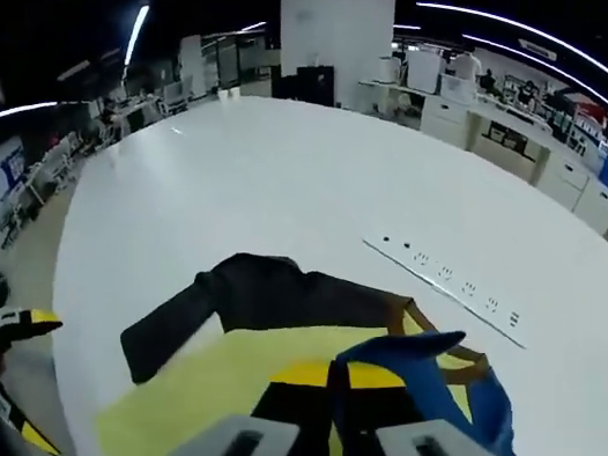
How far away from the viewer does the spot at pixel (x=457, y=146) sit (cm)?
174.8
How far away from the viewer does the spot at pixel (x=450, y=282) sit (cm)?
28.8
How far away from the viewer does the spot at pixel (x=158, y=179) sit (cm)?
58.8
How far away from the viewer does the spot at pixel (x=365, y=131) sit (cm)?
74.7
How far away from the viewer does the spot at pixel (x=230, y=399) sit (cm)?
19.4
